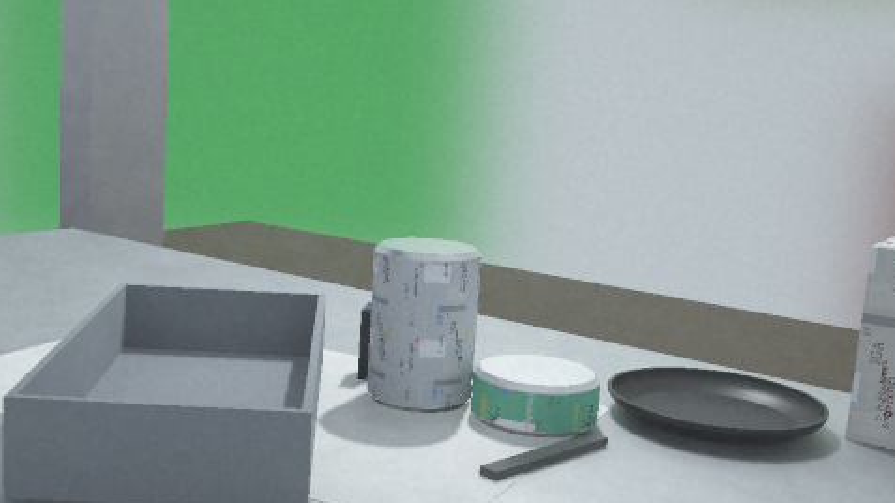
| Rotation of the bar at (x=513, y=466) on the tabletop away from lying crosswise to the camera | 47° |
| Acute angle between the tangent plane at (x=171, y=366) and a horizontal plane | 0° |
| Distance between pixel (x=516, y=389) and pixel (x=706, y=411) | 6.4 inches |
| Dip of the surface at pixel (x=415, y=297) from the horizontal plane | 90° |
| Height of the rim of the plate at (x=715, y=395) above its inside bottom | 0.6 inches |
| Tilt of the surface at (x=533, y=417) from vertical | 0° |
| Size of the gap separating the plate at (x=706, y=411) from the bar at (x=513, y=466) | 1.6 inches |
